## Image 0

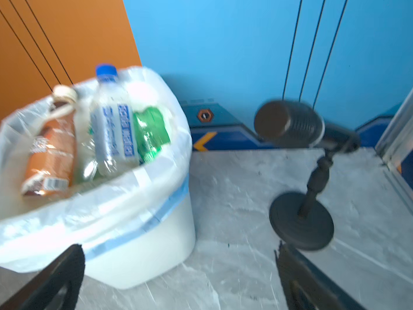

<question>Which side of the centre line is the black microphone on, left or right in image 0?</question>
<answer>Right.</answer>
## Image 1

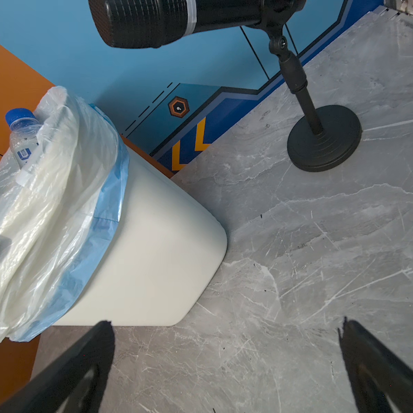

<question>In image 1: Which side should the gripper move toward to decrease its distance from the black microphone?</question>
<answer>Left.</answer>
